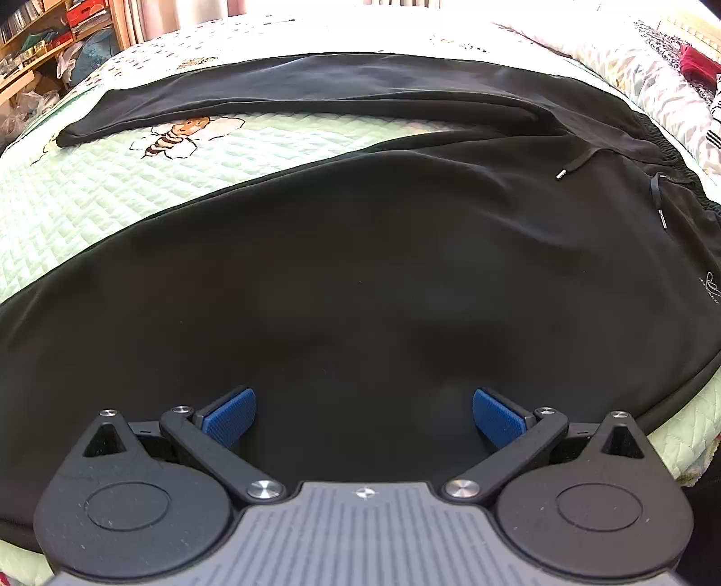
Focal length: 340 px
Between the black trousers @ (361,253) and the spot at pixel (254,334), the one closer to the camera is the spot at pixel (254,334).
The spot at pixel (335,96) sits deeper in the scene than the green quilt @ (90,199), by 8.1 centimetres.
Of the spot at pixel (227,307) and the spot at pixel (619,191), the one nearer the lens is the spot at pixel (227,307).
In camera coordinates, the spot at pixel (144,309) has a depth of 15.6 centimetres.
